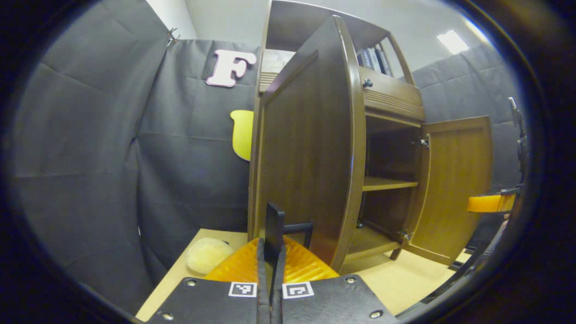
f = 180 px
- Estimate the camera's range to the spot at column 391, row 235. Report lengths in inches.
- Approximately 7.4 inches
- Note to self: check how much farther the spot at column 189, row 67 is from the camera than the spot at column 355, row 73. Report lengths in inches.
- Approximately 7.3 inches
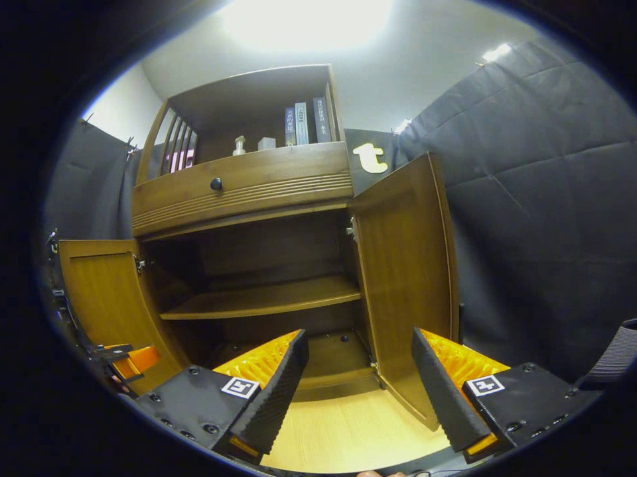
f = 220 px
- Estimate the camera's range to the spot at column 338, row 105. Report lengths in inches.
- Approximately 18.8 inches
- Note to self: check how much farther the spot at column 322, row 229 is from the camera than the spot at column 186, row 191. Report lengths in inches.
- Approximately 16.1 inches
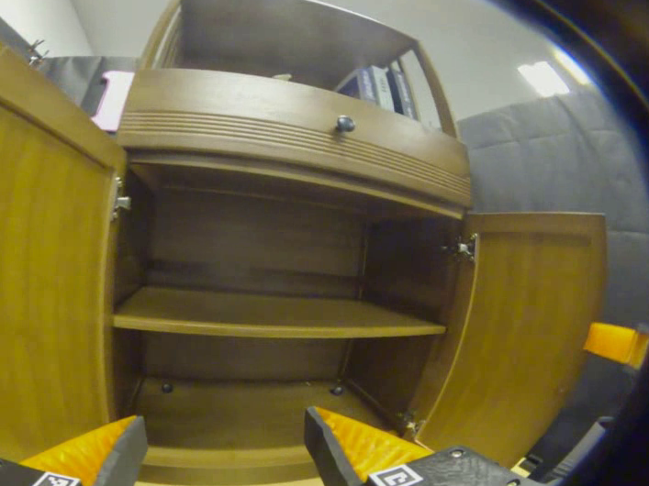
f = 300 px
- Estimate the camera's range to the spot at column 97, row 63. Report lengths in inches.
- Approximately 23.6 inches
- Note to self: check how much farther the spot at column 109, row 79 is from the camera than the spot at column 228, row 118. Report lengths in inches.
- Approximately 14.9 inches
